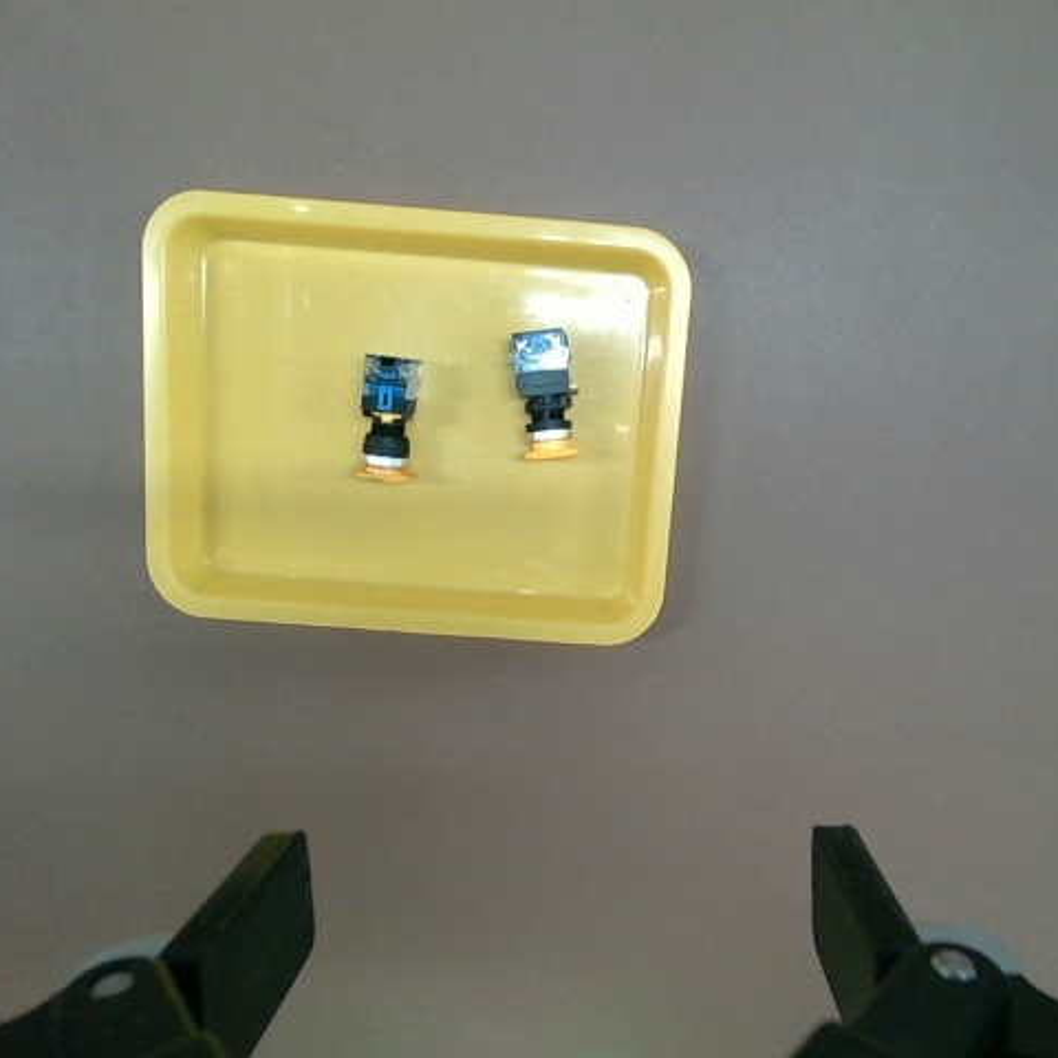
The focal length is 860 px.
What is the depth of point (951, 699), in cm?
59.4
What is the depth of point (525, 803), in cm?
60.1
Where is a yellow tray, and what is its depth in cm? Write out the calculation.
Location: (267, 292)
Edge pixels: (147, 399), (676, 441)
Size in pixels = √((676 − 147)² + (441 − 399)²) = 531 px
True size ≈ 33.0 cm
Depth = focal length × true size ÷ size in pixels = 860 × 33.0 ÷ 531 = 53.4 cm
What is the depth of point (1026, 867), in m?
0.618
